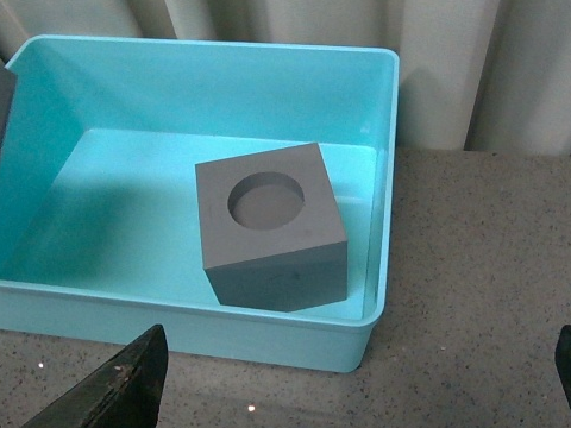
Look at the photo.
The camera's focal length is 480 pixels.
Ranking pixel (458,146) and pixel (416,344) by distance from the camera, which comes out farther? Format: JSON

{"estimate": "pixel (458,146)"}

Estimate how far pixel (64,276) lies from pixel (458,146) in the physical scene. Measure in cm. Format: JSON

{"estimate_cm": 36.4}

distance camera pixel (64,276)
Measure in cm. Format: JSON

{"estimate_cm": 39.1}

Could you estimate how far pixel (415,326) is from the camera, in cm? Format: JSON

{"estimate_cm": 33.4}

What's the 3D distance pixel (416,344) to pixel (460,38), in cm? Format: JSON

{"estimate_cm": 23.0}

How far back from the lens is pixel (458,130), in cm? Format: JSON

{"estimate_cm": 42.4}

